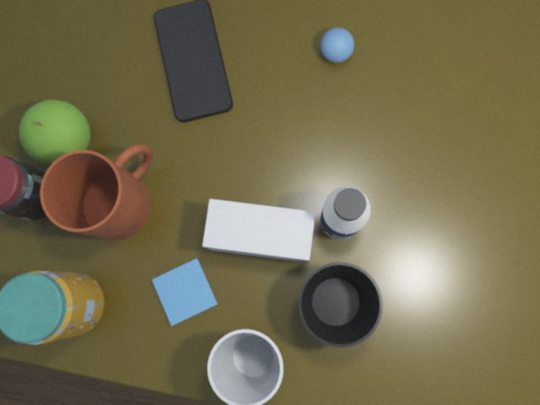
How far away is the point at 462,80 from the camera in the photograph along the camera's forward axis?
0.66 m

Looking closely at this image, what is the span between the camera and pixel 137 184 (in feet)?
2.02

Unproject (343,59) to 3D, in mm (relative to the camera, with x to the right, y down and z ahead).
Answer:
(87, -169, 647)

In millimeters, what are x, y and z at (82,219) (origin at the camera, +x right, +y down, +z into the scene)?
(-220, 20, 639)

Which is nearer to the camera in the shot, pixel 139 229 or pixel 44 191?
pixel 44 191

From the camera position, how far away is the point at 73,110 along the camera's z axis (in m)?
0.62

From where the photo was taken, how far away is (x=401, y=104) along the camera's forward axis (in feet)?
2.15

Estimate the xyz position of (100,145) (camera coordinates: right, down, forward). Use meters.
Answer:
(-0.208, -0.070, 0.670)

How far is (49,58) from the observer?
69.1 centimetres

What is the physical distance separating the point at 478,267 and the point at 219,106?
1.169 ft

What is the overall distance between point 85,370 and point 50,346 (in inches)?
2.02

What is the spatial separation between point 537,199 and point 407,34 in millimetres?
250

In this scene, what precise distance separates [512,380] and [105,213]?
50.2 cm

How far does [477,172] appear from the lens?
639mm

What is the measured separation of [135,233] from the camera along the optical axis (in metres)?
0.65

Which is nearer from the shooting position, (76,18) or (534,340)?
(534,340)

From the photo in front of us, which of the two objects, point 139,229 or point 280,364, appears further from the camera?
point 139,229

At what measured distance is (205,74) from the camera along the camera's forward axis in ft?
2.19

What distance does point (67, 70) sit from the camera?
68.7 cm

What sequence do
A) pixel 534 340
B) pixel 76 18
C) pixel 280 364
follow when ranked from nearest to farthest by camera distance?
pixel 280 364, pixel 534 340, pixel 76 18

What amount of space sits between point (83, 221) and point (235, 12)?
12.53 inches

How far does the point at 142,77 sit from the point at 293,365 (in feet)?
1.29

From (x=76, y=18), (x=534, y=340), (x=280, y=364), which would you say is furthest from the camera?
(x=76, y=18)
